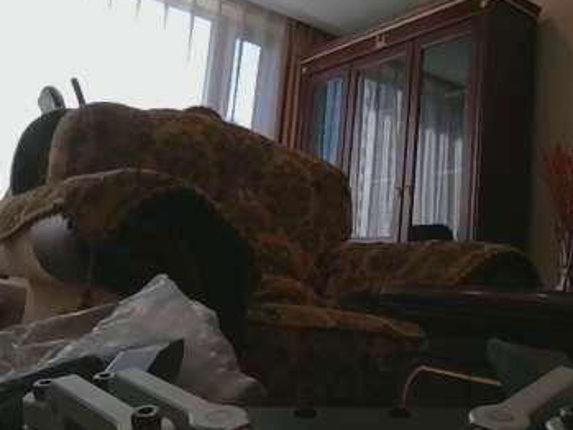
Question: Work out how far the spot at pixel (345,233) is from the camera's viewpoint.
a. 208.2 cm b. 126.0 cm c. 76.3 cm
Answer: a

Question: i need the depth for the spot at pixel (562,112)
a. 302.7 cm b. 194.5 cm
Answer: a

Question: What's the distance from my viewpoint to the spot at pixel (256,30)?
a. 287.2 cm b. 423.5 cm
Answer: b

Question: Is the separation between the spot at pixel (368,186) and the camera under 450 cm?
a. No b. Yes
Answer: b

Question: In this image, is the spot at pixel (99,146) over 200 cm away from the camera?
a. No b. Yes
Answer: a

